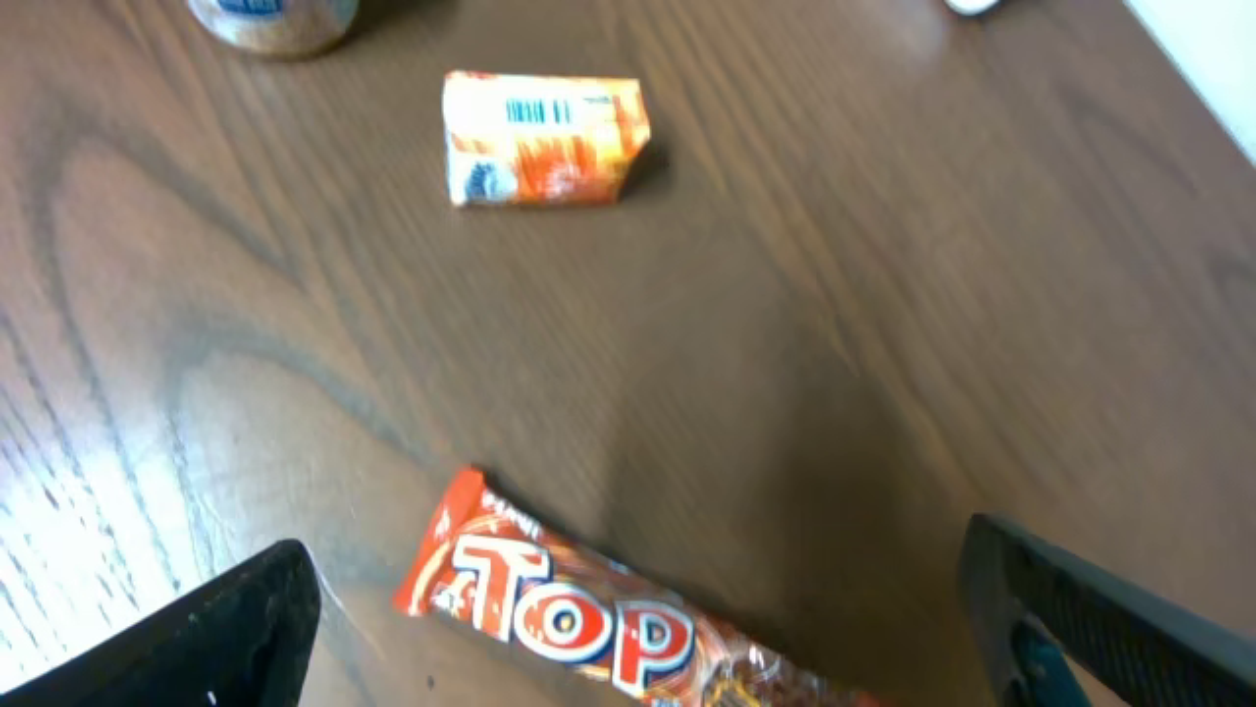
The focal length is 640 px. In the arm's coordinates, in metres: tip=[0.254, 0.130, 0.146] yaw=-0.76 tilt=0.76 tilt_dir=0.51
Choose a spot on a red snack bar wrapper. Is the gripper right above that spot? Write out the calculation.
Red snack bar wrapper: pixel (503, 576)
Spot straight below the gripper: (517, 557)
Gap right in the image ≈ -0.005 m
Gap up in the image ≈ -0.006 m
Image right, in the arm's axes = (cos(yaw), sin(yaw)) = (cos(-0.76), sin(-0.76)) = (0.725, -0.689)
Image up, in the arm's axes = (-sin(yaw), cos(yaw)) = (0.689, 0.725)
Move = gap right * image right + gap up * image up = -0.005 * (0.725, -0.689) + (-0.006) * (0.689, 0.725) = (-0.008, -0.001) m
Target = tip + move = (0.254, 0.130) + (-0.008, -0.001) = (0.246, 0.129) m
Length of the move = sqrt((-0.008)^2 + (-0.001)^2) = 0.008 m
Lined up (within 0.02 m)? 0.008 < 0.02, so yes
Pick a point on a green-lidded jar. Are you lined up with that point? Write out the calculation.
Green-lidded jar: pixel (277, 28)
Spot straight below the gripper: (517, 557)
Gap right in the image ≈ -0.104 m
Gap up in the image ≈ 0.194 m
Image right, in the arm's axes = (cos(yaw), sin(yaw)) = (cos(-0.76), sin(-0.76)) = (0.725, -0.689)
Image up, in the arm's axes = (-sin(yaw), cos(yaw)) = (0.689, 0.725)
Move = gap right * image right + gap up * image up = -0.104 * (0.725, -0.689) + 0.194 * (0.689, 0.725) = (0.058, 0.212) m
Target = tip + move = (0.254, 0.130) + (0.058, 0.212) = (0.312, 0.342) m
Length of the move = sqrt(0.058^2 + 0.212^2) = 0.220 m
Lined up (within 0.02 m)? 0.220 >= 0.02, so no
